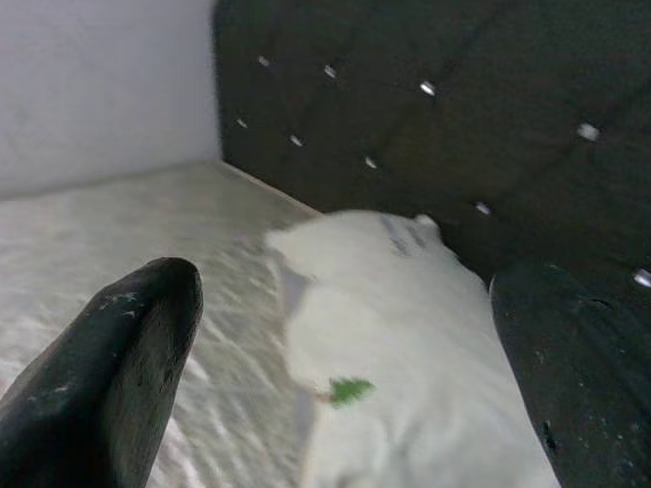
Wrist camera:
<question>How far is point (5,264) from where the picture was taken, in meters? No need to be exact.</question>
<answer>Approx. 0.91 meters</answer>
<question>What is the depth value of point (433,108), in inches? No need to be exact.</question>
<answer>Approx. 34 inches</answer>
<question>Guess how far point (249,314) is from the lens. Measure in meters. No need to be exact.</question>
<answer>Approx. 0.81 meters</answer>
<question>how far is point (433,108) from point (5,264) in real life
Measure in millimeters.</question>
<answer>Approx. 884 millimeters</answer>
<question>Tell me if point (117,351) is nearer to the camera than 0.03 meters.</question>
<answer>No</answer>
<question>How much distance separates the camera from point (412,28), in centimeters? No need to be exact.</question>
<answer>Approx. 85 centimeters</answer>
